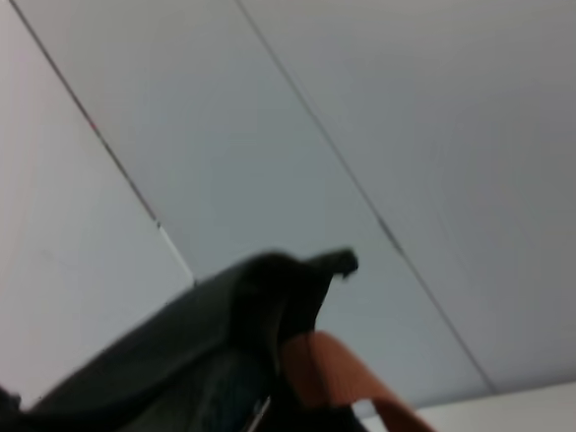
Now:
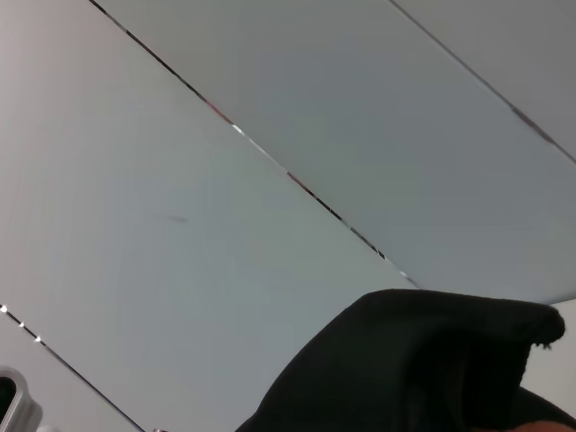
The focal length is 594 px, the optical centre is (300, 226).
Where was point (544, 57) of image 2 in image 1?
[411, 181]
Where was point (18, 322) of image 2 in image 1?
out of view
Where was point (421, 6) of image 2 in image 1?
[325, 114]
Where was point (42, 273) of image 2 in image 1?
out of view
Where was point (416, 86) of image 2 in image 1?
[305, 180]
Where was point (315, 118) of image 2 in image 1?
[210, 190]
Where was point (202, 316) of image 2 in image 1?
[36, 354]
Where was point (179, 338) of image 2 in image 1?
[4, 370]
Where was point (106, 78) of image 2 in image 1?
[19, 100]
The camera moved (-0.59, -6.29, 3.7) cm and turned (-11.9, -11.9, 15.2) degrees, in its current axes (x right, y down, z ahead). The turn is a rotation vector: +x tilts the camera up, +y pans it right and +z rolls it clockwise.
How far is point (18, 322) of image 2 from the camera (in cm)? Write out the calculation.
In image 1: out of view, so can't triangulate
Estimated depth ≈ 74.1 cm
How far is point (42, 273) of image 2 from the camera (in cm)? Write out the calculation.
In image 1: out of view, so can't triangulate
Estimated depth ≈ 75.9 cm
